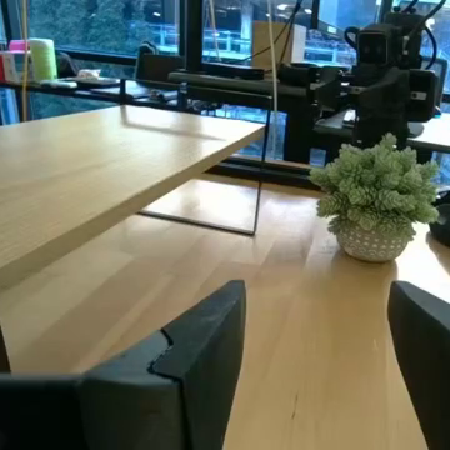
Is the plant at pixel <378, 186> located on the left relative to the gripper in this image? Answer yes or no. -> no
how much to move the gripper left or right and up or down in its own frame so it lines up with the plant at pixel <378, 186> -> right 94 mm; down 56 mm
